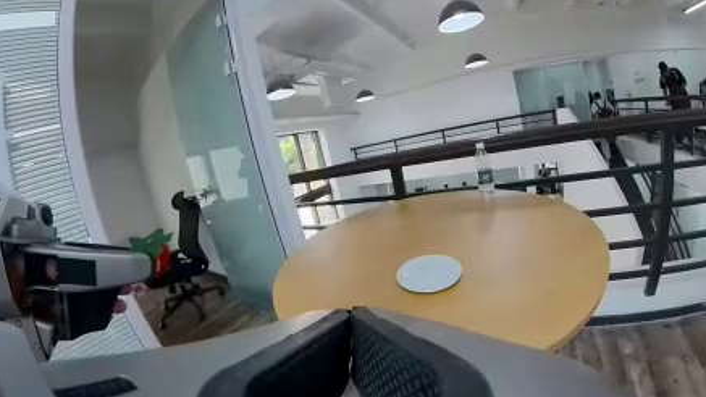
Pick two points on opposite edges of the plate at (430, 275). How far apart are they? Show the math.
Physical span ≈ 15.6 cm
Opposite edges: (396, 274), (461, 274)
Span in the image = 461 − 396 = 65 px
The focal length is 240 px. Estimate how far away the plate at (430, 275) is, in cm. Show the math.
Depth = focal length × physical span ÷ span in the image = 240 × 15.6 ÷ 65 = 57.6 cm
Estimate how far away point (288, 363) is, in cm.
6.4
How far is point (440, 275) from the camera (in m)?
0.54
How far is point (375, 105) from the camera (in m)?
7.00
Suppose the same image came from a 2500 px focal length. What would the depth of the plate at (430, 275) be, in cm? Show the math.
Depth = focal length × physical span ÷ span in the image = 2500 × 15.6 ÷ 65 = 600.0 cm
